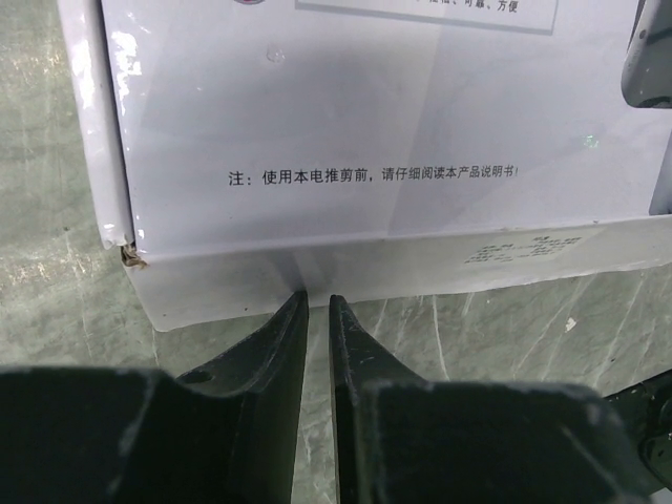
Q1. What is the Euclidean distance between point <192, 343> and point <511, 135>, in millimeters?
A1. About 144mm

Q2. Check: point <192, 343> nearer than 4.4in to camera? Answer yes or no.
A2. No

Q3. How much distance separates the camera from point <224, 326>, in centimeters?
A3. About 17.5cm

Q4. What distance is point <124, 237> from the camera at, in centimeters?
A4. About 9.4cm

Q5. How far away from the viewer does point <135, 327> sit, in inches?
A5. About 6.4in

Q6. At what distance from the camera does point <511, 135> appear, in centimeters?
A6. About 11.9cm

